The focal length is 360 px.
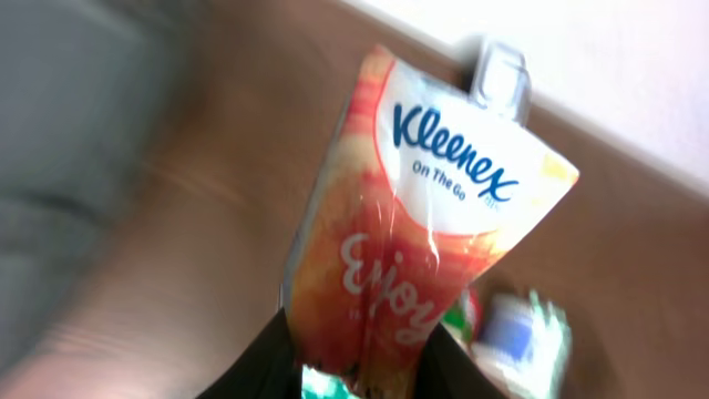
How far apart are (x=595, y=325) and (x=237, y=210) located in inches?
24.41

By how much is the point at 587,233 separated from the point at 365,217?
71.5cm

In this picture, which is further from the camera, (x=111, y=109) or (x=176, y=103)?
(x=176, y=103)

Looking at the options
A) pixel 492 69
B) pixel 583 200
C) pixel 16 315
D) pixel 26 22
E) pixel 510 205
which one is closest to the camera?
pixel 510 205

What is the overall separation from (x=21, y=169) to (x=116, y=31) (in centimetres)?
17.0

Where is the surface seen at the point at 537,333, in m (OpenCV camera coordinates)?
(0.236, 0.173, 0.466)

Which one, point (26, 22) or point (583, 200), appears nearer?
point (26, 22)

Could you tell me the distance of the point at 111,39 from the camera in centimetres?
37.9

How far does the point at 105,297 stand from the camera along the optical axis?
35.4 centimetres

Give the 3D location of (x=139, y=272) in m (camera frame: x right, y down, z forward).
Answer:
(-0.225, 0.074, 0.368)

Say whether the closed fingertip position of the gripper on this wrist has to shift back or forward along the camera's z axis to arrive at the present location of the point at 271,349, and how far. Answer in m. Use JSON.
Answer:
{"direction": "back", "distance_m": 0.025}

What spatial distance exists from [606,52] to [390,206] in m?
0.658

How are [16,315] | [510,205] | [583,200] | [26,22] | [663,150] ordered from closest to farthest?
[510,205]
[16,315]
[26,22]
[583,200]
[663,150]

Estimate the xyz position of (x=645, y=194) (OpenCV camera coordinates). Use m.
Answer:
(0.603, -0.012, 0.745)

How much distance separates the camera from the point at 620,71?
0.588m

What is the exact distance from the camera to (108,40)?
37.7 centimetres

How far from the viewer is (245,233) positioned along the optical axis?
0.417 meters

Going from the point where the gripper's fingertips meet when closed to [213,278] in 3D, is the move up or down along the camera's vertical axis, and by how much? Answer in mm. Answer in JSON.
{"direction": "down", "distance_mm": 53}

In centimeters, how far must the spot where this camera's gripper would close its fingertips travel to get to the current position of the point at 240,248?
34.4

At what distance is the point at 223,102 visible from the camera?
435mm

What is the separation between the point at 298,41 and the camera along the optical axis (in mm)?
492

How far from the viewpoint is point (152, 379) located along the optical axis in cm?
35.7

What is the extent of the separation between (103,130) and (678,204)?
3.491 feet

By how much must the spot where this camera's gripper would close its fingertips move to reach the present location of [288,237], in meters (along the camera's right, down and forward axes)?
(-0.082, 0.011, 0.341)

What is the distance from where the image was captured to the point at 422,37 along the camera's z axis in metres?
0.582

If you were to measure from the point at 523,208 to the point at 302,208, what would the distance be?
391mm

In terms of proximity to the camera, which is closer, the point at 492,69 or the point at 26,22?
the point at 26,22
